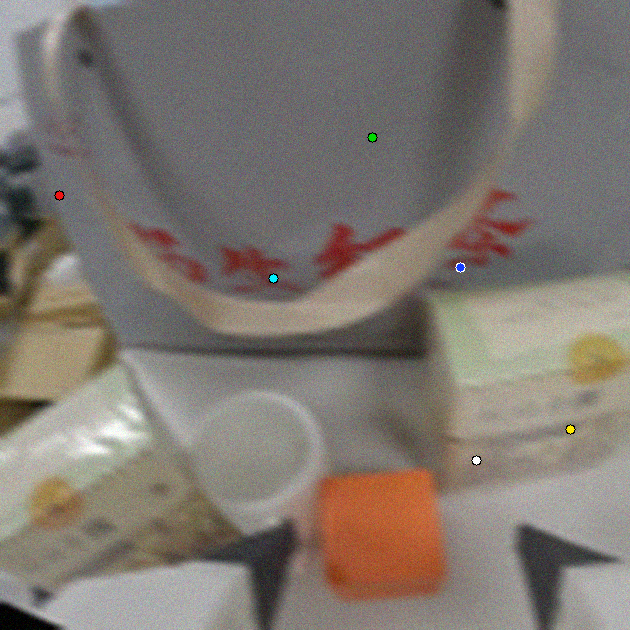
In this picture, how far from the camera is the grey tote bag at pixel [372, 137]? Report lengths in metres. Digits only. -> 0.136
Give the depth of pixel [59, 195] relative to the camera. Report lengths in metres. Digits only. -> 0.229
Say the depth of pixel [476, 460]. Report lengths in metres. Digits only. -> 0.183
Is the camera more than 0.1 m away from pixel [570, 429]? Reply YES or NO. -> YES
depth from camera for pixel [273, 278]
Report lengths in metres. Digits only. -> 0.188
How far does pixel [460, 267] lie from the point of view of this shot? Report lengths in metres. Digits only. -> 0.198
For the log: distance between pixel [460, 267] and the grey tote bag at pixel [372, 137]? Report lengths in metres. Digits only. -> 0.086
